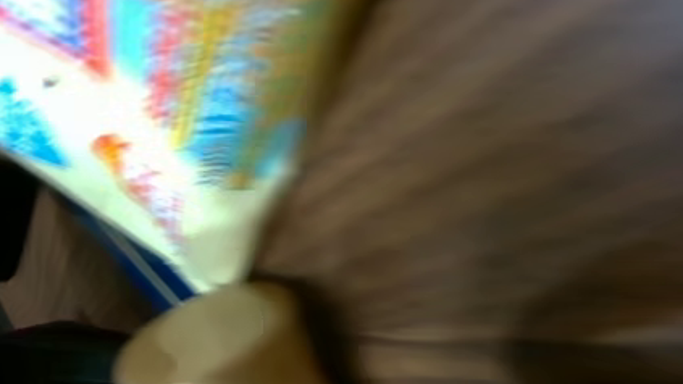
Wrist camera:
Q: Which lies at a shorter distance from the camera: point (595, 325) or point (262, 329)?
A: Point (595, 325)
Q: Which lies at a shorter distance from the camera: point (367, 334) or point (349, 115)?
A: Point (349, 115)
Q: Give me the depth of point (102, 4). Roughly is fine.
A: Around 4 inches
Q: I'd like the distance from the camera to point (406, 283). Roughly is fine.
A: Around 5 inches
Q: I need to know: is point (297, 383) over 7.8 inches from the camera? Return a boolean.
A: False
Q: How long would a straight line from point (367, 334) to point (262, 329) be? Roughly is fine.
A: Around 1 inch
